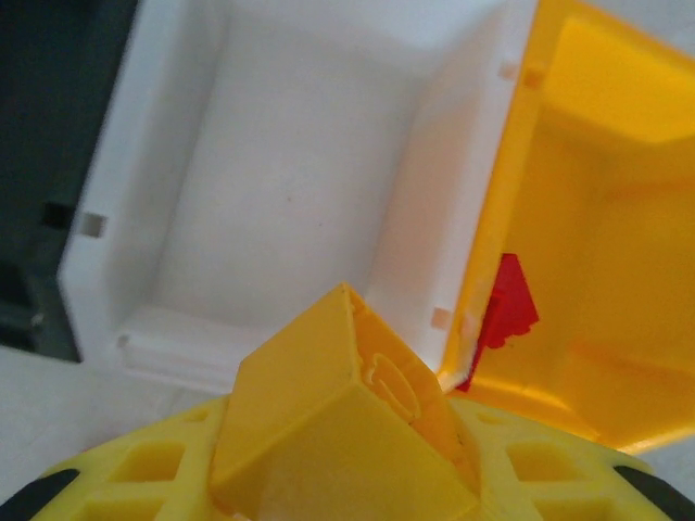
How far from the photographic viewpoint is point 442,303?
0.14 m

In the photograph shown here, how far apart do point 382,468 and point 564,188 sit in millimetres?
223

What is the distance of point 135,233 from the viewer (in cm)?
14.7

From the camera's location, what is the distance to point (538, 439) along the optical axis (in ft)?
0.23

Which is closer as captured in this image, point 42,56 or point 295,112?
point 42,56

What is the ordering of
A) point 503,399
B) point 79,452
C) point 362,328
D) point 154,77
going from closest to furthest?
1. point 362,328
2. point 154,77
3. point 79,452
4. point 503,399

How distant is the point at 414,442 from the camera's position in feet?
0.20

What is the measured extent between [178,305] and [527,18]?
7.22 inches

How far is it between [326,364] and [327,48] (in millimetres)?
186

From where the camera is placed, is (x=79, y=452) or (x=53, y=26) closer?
(x=53, y=26)

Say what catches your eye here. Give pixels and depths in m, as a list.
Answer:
- white bin (292, 175): 0.207 m
- yellow brick (325, 418): 0.058 m

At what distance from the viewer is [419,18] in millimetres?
185

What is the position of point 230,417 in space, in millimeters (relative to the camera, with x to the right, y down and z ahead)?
(-19, 26, 72)

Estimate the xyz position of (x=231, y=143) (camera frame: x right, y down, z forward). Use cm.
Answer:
(-5.1, -5.5, 20.0)

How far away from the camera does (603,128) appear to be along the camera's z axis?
0.22m

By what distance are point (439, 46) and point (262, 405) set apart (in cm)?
18.6

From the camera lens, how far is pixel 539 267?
0.23m

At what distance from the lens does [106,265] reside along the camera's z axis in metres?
0.13
